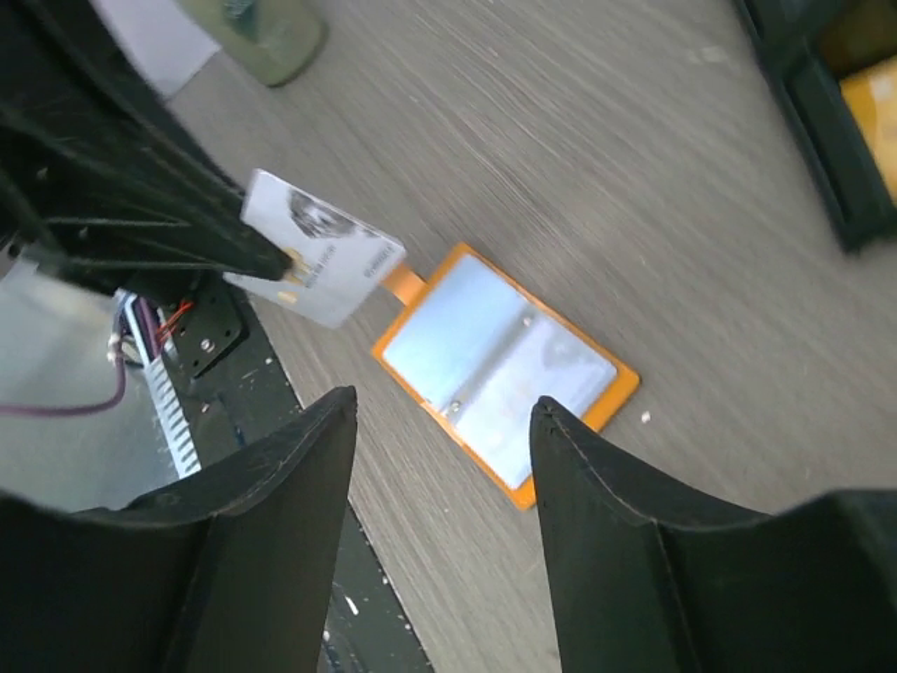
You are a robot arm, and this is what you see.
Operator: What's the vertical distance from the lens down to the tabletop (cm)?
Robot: ~32.9 cm.
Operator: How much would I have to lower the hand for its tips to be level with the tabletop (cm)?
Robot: ~19.5 cm.
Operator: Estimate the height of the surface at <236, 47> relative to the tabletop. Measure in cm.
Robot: ~5.4 cm.
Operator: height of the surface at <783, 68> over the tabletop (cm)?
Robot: ~3.5 cm.
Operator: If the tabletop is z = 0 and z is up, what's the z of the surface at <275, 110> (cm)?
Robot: ~0.0 cm.
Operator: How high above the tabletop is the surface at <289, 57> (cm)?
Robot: ~1.9 cm.
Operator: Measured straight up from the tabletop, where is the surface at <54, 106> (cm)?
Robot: ~26.0 cm.
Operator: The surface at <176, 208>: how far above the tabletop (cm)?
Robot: ~21.8 cm.
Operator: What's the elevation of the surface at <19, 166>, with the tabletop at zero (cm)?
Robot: ~25.3 cm.
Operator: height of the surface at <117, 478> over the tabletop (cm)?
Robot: ~0.0 cm.
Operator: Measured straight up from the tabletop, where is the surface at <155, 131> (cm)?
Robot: ~23.4 cm.
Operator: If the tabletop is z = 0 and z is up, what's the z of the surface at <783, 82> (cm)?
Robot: ~3.2 cm.
